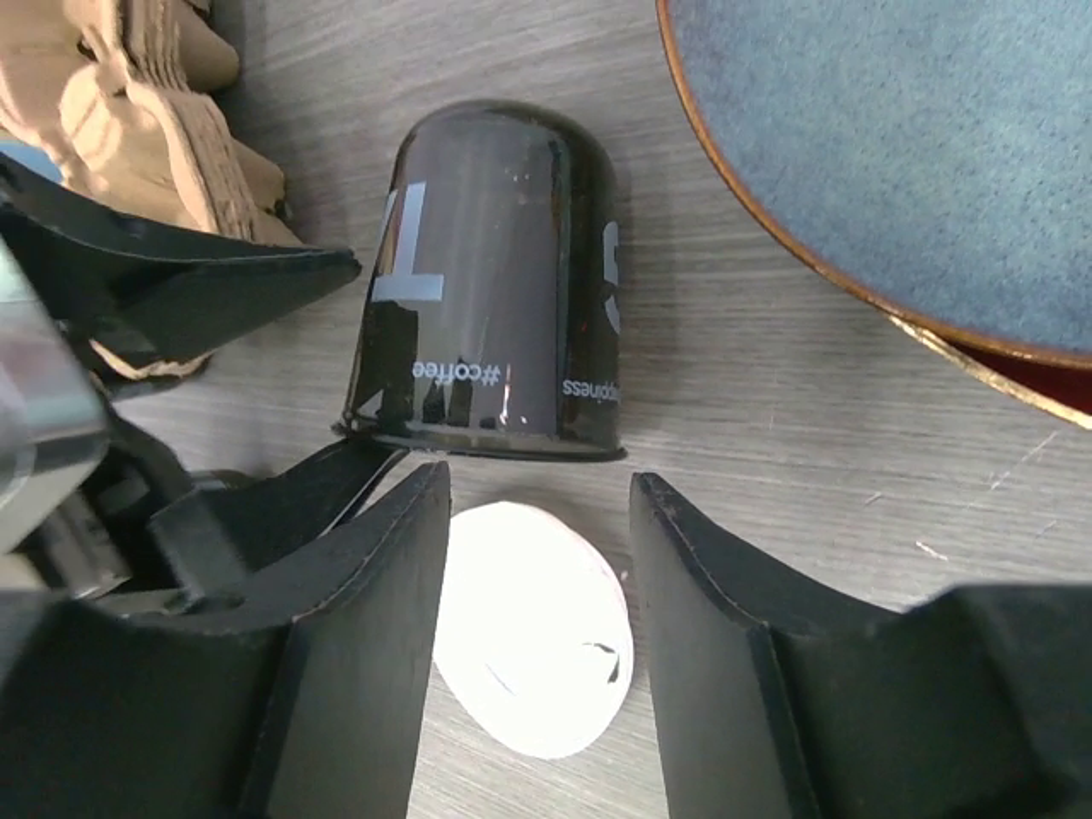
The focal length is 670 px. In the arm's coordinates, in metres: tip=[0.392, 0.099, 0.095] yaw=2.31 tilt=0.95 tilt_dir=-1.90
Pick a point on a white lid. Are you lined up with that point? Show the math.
White lid: pixel (533, 652)
Going straight down, the gripper lands at: (677, 448)
Gap right in the image ≈ -0.058 m
Gap up in the image ≈ -0.085 m
Image right, in the arm's axes = (cos(yaw), sin(yaw)) = (cos(2.31), sin(2.31)) = (-0.674, 0.739)
Image up, in the arm's axes = (-sin(yaw), cos(yaw)) = (-0.739, -0.674)
Move = gap right × image right + gap up × image up = -0.058 × (-0.674, 0.739) + (-0.085) × (-0.739, -0.674) = (0.102, 0.014) m
New position = tip + move = (0.392, 0.099) + (0.102, 0.014) = (0.494, 0.113) m
Distance to move = √(0.102² + 0.014²) = 0.103 m
Lined up (within 0.02 m)? 0.103 ≥ 0.02, so no
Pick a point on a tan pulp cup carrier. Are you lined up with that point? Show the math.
Tan pulp cup carrier: pixel (108, 81)
Going straight down, the gripper lands at: (677, 448)
Gap right in the image ≈ -0.220 m
Gap up in the image ≈ 0.139 m
Image right, in the arm's axes = (cos(yaw), sin(yaw)) = (cos(2.31), sin(2.31)) = (-0.674, 0.739)
Image up, in the arm's axes = (-sin(yaw), cos(yaw)) = (-0.739, -0.674)
Move = gap right × image right + gap up × image up = -0.220 × (-0.674, 0.739) + 0.139 × (-0.739, -0.674) = (0.046, -0.256) m
New position = tip + move = (0.392, 0.099) + (0.046, -0.256) = (0.438, -0.157) m
Distance to move = √(0.046² + (-0.256)²) = 0.260 m
Lined up (within 0.02 m)? 0.260 ≥ 0.02, so no
